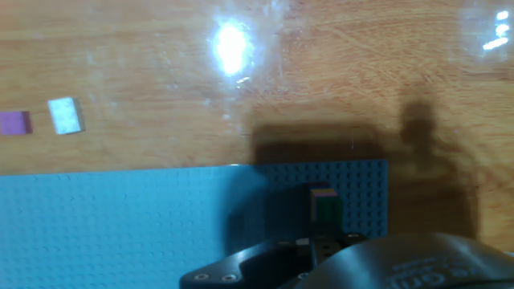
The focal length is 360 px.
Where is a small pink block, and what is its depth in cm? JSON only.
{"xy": [14, 123], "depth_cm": 25.8}
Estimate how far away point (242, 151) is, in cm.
27.8
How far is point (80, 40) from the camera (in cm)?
26.0
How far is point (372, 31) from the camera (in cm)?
26.8
